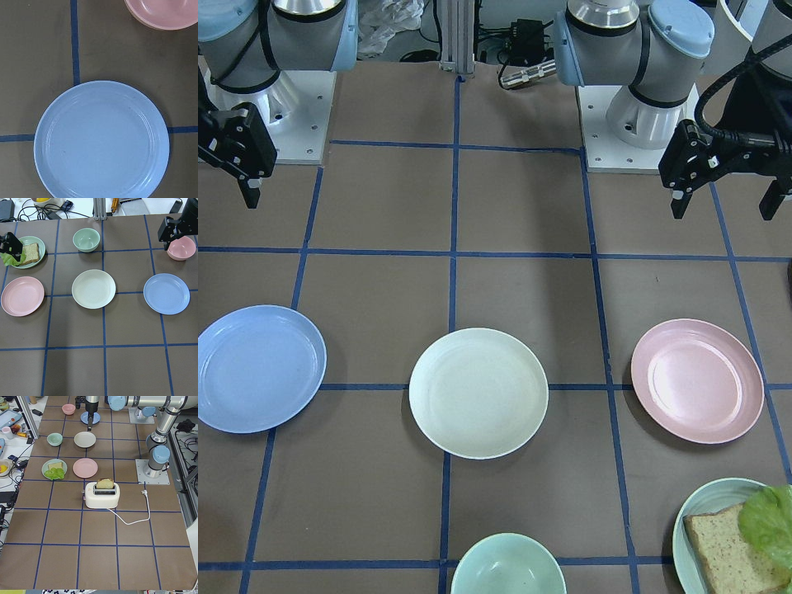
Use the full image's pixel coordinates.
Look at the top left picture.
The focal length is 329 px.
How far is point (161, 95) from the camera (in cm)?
50.3
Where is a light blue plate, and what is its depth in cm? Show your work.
Pixel: (101, 148)
Edge pixels: (33, 148), (169, 148)
Apparent size = 169 - 33 = 136 px
Actual size: about 20.2 cm
Depth = focal length * actual size / apparent size = 329 * 20.2 / 136 = 48.9 cm
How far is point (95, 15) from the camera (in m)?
0.490
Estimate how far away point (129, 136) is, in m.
0.501
